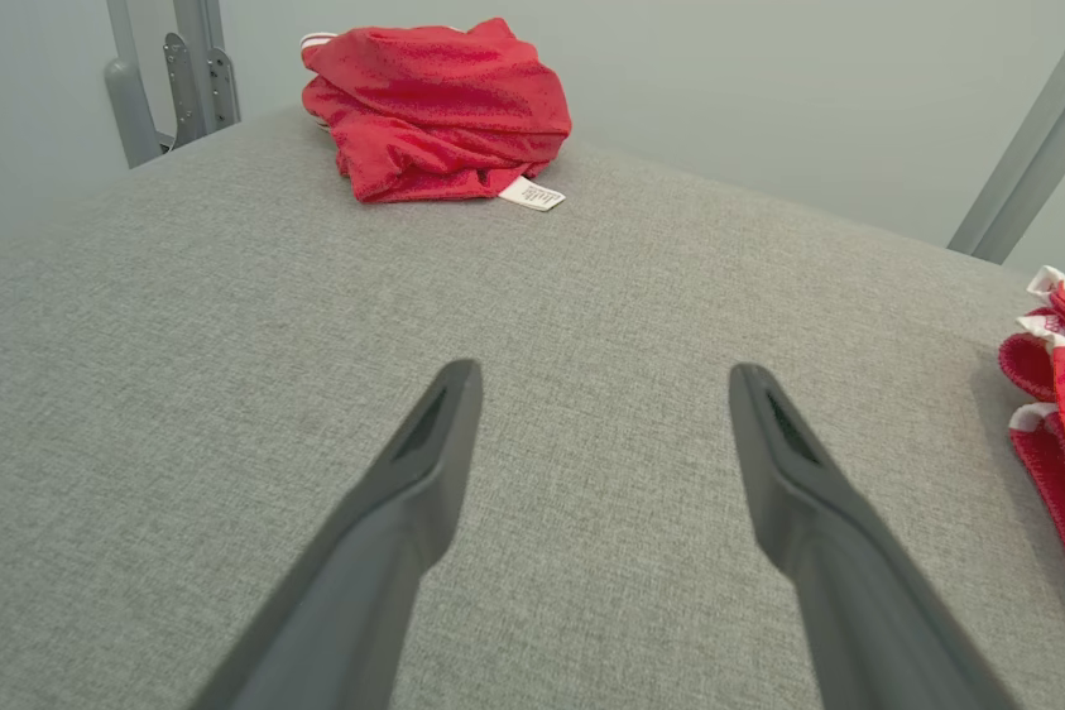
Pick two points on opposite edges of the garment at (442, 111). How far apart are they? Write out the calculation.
Actual size: about 13.9 cm
Edge pixels: (323, 120), (565, 102)
Size in the image = sqrt((565 - 323)^2 + (120 - 102)^2) = 243 px
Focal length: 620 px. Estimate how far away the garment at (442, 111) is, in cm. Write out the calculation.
Distance from the camera = focal length * actual size / size in the image = 620 * 13.9 / 243 = 35.5 cm
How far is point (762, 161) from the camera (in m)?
0.716
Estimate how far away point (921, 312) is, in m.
0.331
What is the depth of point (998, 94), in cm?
61.7
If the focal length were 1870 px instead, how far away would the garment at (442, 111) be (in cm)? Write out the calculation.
Distance from the camera = focal length * actual size / size in the image = 1870 * 13.9 / 243 = 107.0 cm
